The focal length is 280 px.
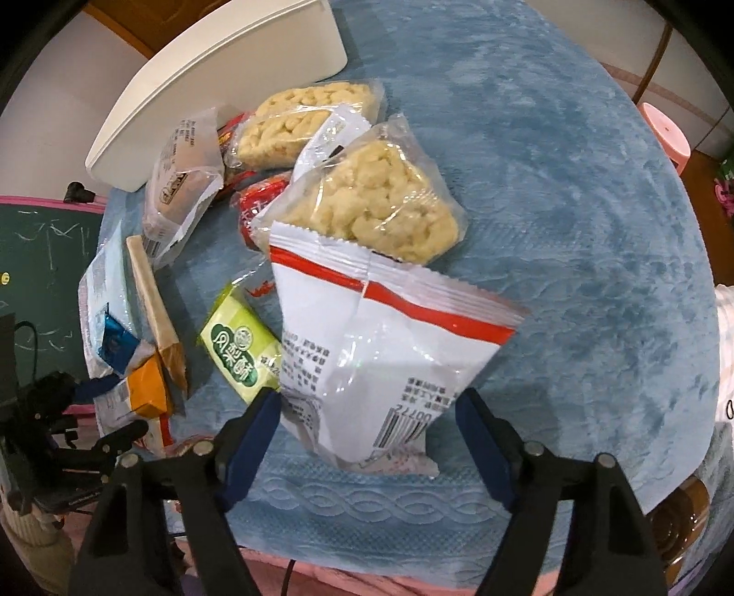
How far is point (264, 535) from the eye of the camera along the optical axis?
142 mm

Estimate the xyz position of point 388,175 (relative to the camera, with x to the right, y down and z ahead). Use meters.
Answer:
(0.008, -0.054, 0.099)

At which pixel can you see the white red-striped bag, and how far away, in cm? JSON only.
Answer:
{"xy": [386, 349], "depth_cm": 8.1}

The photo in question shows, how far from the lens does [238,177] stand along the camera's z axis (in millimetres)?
161

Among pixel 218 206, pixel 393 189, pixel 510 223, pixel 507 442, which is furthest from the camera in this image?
pixel 218 206

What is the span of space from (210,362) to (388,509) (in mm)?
143

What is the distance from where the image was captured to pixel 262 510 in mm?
145

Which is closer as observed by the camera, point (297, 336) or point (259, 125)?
point (297, 336)

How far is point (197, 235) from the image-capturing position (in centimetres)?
18.1

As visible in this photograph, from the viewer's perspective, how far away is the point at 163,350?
13.2 cm

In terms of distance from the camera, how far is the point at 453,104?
0.14 meters

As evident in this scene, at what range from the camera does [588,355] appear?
4.27 inches

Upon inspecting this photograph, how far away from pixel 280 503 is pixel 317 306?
14.0 centimetres

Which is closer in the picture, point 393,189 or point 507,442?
point 507,442

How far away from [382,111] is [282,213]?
0.10 meters

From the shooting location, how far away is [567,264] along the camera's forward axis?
11.6 centimetres

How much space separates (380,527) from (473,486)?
0.190ft

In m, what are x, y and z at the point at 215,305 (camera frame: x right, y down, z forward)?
(-0.090, -0.005, 0.150)
